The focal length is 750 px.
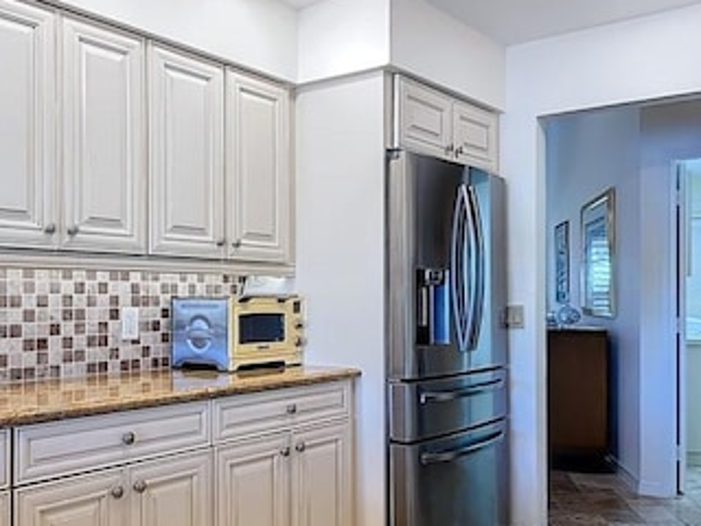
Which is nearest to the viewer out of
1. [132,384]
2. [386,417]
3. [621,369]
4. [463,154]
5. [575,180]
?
[132,384]

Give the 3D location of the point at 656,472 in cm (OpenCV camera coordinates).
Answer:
(187, 129, 474)

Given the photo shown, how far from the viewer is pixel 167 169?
8.99 feet

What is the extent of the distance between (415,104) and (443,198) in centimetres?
42

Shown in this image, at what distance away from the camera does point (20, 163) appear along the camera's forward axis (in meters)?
2.27

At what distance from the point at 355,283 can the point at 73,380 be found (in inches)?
46.5

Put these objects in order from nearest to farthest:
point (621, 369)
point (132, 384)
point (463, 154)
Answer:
point (132, 384) → point (463, 154) → point (621, 369)

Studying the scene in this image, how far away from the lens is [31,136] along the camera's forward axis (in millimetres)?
2301

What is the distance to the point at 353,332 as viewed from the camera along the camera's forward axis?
10.2ft

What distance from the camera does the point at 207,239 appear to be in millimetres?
2897

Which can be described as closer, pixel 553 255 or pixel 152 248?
pixel 152 248

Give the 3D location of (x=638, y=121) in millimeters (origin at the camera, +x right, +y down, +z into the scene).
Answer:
(1823, -895, 4993)

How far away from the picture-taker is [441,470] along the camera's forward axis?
3.13 metres

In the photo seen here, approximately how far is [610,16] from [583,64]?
24 centimetres

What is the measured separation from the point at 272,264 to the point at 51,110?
3.86 ft

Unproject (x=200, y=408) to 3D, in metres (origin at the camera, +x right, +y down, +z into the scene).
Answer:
(-0.48, 0.47, 2.36)

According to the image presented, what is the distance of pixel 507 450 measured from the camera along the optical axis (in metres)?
3.68

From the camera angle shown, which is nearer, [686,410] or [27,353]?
[27,353]

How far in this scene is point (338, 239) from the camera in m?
3.18

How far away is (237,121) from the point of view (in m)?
3.05

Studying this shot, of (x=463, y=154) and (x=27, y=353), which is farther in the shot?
(x=463, y=154)

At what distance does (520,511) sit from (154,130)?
2492 millimetres

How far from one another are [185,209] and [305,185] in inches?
26.2
